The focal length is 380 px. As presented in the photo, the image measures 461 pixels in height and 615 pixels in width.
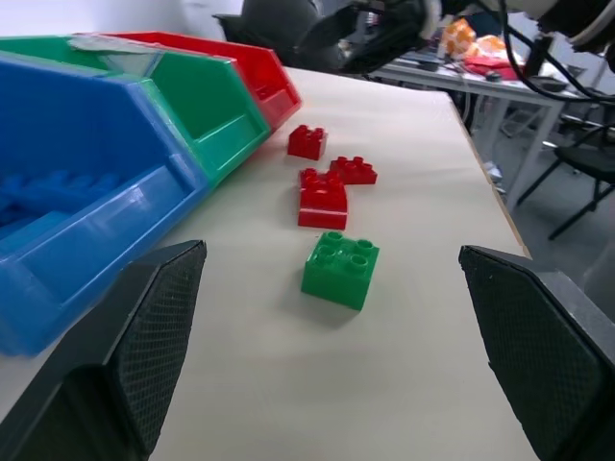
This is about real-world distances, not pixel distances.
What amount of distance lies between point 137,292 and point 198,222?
0.175 m

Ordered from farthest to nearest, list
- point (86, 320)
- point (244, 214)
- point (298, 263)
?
1. point (244, 214)
2. point (298, 263)
3. point (86, 320)

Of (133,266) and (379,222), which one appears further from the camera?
(379,222)

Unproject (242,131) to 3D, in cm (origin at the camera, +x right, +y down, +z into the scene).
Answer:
(-4.8, -7.6, 28.3)

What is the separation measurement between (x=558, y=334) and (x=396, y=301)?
0.450 feet

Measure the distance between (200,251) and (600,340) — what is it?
84 mm

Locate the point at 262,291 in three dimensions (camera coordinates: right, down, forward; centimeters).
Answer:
(-2.2, 3.0, 19.2)

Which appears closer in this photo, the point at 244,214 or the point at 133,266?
the point at 133,266

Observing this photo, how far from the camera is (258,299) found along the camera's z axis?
7.38 inches

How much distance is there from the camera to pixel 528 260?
81 millimetres

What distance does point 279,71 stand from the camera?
0.398m

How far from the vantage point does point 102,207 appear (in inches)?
5.83

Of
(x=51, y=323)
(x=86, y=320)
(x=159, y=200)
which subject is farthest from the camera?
(x=159, y=200)

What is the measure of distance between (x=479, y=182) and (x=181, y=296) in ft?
1.125

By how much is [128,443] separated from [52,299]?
75mm

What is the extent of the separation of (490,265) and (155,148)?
0.171m

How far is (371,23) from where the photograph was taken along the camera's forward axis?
0.322 metres

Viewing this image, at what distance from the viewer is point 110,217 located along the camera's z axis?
0.149 meters

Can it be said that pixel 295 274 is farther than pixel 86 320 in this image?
Yes

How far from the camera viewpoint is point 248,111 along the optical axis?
0.305m

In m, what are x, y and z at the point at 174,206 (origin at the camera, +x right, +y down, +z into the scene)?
(-0.065, -0.012, 0.185)

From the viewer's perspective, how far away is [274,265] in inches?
8.33

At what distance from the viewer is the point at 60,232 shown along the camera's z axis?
0.424 feet
